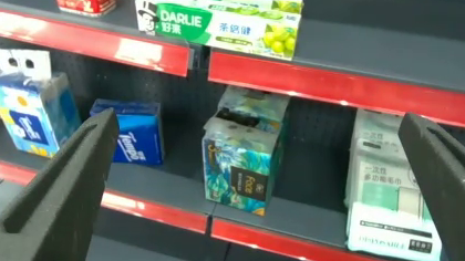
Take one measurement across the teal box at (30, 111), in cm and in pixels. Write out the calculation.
Physical size ≈ 16.6 cm
Endpoints: (4, 124), (69, 93)
Size in pixels = √((69 − 4)² + (124 − 93)²) = 72 px
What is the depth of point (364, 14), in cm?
59.4
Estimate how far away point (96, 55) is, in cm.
53.8
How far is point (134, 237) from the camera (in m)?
1.142
